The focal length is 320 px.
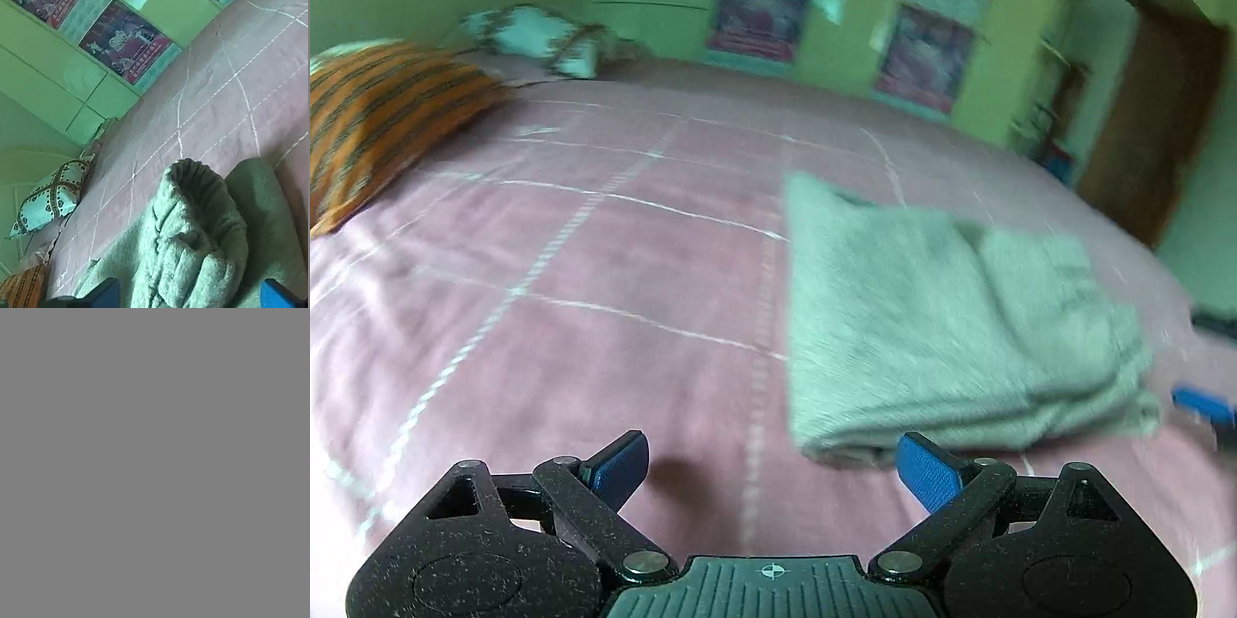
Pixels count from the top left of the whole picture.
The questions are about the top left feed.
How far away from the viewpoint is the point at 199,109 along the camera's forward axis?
61.0 centimetres

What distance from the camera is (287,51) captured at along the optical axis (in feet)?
1.451

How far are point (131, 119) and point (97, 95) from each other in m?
0.912

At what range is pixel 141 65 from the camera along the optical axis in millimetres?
1965

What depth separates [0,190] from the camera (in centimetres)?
153.5

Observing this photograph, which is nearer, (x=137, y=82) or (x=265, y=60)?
(x=265, y=60)

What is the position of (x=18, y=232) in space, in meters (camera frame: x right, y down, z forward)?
(-0.563, 0.295, 1.190)

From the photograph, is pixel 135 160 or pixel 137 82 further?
pixel 137 82

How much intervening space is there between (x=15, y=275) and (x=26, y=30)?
5.315 ft

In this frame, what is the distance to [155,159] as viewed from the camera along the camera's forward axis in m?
0.649

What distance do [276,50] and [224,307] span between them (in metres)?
0.426

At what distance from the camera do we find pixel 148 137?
2.685 ft

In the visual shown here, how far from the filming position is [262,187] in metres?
0.264

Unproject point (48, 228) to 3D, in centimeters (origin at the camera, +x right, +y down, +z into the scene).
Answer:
(-41.6, 27.4, 116.9)

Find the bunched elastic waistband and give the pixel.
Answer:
(194, 185)

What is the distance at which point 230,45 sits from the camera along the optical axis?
729 mm

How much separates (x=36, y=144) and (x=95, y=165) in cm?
86.7

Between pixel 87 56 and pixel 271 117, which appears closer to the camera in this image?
pixel 271 117
